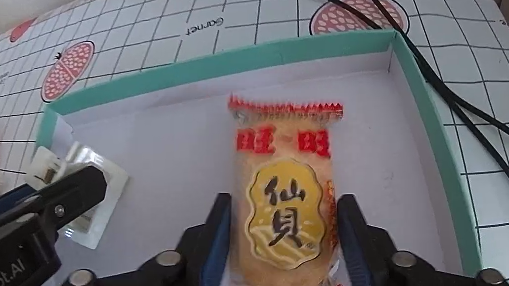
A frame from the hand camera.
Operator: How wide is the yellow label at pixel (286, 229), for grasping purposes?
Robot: Around 1.0 inches, I'd say.
